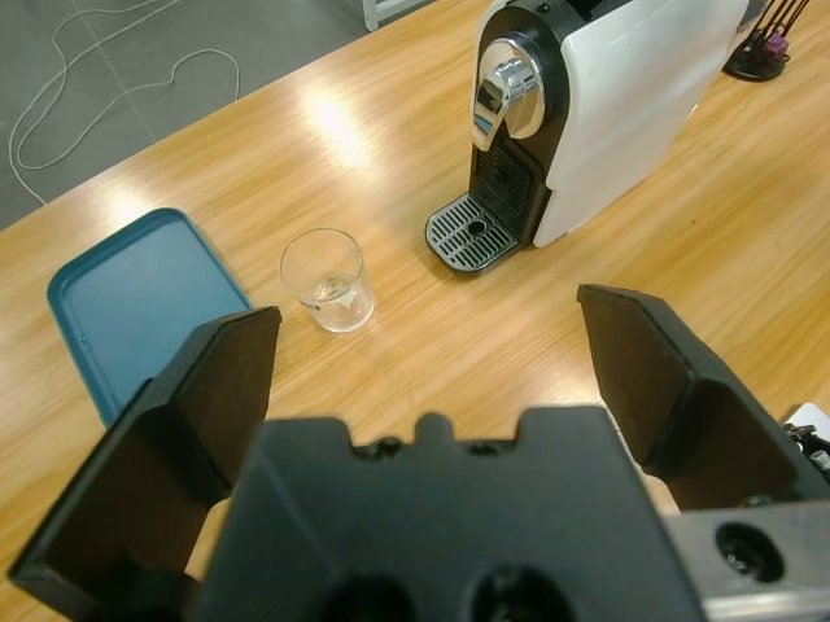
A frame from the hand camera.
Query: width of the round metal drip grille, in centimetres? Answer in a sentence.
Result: Side to side, the width of the round metal drip grille is about 8.1 centimeters.
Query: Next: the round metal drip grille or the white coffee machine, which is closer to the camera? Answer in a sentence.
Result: Between the round metal drip grille and the white coffee machine, the lens is nearest to the white coffee machine.
